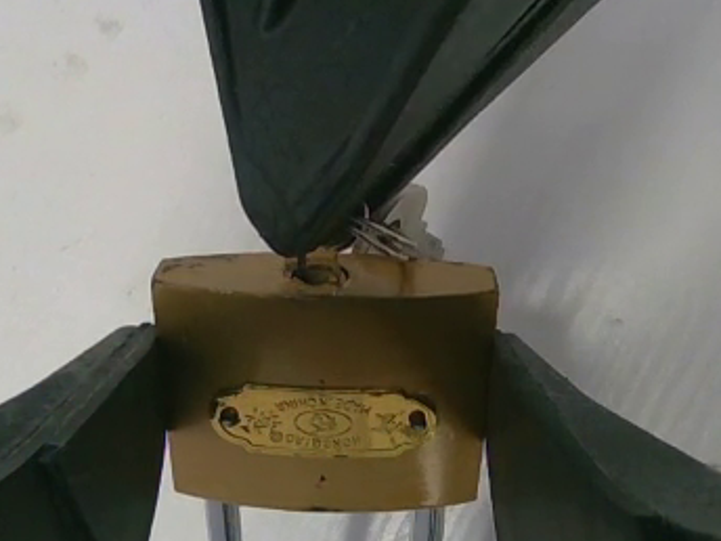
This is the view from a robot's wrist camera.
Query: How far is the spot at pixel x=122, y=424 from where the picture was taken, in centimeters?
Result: Approx. 11.5 cm.
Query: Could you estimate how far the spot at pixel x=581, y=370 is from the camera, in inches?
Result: Approx. 8.2 in.
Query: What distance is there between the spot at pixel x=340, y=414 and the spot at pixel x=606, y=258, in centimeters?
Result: Approx. 10.2 cm.
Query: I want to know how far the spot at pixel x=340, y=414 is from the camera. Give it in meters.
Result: Approx. 0.136 m.
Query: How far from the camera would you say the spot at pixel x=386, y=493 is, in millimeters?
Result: Approx. 142 mm.
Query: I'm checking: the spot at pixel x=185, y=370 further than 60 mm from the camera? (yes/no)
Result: Yes.
